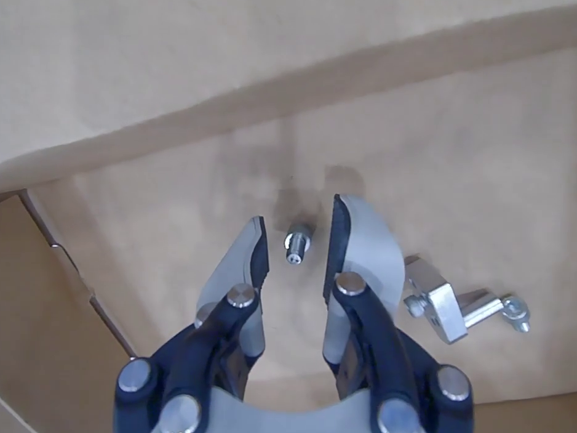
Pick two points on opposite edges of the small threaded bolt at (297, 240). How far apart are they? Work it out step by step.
Actual size ≈ 2.0 cm
Endpoints: (291, 264), (302, 222)
Size in pixels = √((302 - 291)² + (264 - 222)²) = 43 px
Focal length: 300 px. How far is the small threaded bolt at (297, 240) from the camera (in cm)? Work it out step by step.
Distance = focal length × actual size / size in pixels = 300 × 2.0 / 43 = 14.0 cm
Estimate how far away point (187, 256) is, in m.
0.152
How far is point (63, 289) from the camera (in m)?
0.154
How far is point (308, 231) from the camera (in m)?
0.136
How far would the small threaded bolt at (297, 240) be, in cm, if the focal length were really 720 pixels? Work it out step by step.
Distance = focal length × actual size / size in pixels = 720 × 2.0 / 43 = 33.5 cm
